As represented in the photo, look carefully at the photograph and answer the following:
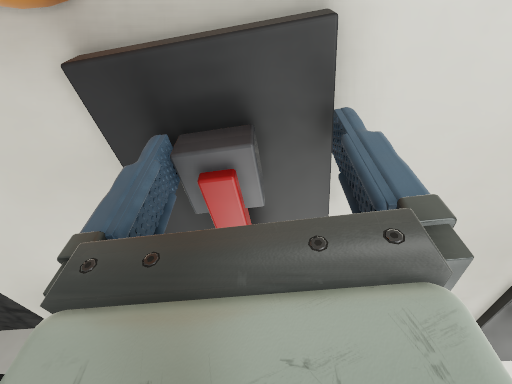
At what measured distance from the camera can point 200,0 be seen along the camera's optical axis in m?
0.130

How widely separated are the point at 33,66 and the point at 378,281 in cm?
20.8

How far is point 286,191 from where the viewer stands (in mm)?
189

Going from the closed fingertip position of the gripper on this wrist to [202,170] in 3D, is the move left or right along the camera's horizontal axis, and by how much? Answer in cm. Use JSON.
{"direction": "left", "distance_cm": 2.8}

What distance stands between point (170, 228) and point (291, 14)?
0.177 meters

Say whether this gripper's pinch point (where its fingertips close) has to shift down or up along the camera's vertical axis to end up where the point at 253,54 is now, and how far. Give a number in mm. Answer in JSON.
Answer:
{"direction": "up", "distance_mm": 41}

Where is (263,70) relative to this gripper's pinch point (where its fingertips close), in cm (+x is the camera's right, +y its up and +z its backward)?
(0.7, 3.5, 1.8)

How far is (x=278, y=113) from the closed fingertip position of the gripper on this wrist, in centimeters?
2.3

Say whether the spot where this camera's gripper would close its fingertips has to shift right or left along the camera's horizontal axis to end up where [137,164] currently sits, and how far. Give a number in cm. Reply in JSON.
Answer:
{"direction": "left", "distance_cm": 5.5}

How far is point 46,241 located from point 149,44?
243 millimetres

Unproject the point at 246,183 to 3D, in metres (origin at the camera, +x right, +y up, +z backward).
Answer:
(-0.006, 0.005, -0.152)

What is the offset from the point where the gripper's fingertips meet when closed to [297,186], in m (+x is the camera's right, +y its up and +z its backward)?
(0.033, -0.025, -0.036)

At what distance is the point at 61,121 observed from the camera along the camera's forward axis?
0.570 feet

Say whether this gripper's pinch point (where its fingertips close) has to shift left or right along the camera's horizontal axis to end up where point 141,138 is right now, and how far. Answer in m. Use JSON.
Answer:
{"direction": "left", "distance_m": 0.070}

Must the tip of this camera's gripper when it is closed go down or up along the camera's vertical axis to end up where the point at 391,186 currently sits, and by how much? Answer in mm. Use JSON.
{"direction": "down", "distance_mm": 27}

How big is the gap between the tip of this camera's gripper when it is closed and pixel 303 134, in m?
0.034

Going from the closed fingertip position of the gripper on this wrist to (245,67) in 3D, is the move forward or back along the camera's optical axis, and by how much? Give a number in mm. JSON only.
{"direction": "back", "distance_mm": 19}

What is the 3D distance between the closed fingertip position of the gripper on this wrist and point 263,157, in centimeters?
2.1

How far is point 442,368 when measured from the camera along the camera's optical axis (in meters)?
0.040

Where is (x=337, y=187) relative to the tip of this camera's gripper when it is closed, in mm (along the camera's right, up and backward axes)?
(71, -25, -62)
